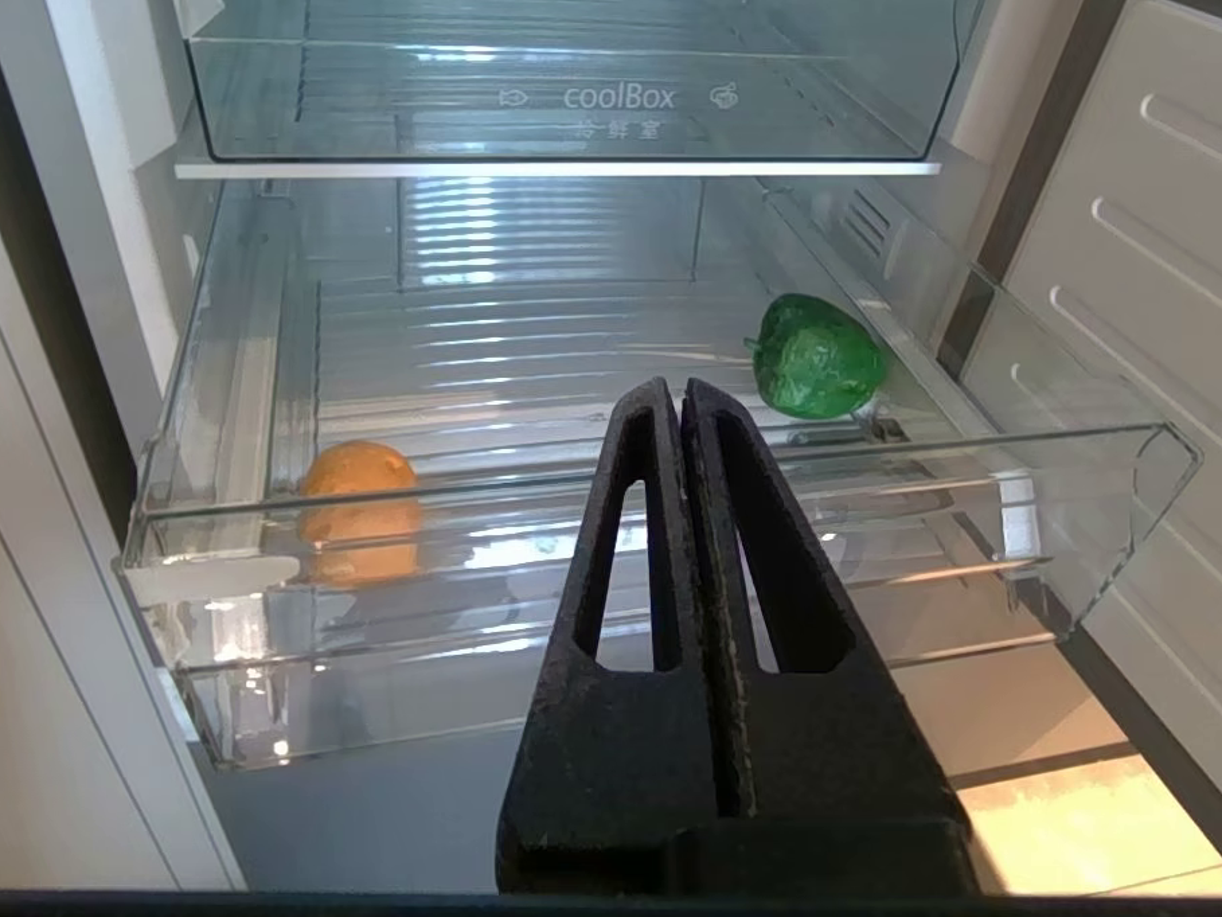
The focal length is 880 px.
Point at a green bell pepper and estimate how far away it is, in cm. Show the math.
Location: (815, 354)
Edge pixels: (758, 334), (877, 394)
Size in pixels = √((877 - 758)² + (394 - 334)²) = 133 px
Actual size ≈ 8.8 cm
Distance = focal length · actual size / size in pixels = 880 · 8.8 / 133 = 58.2 cm
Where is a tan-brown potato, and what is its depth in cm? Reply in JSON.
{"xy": [356, 508], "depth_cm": 31.8}
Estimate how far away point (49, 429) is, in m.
0.555
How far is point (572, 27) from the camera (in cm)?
46.6
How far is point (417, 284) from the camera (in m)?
0.672
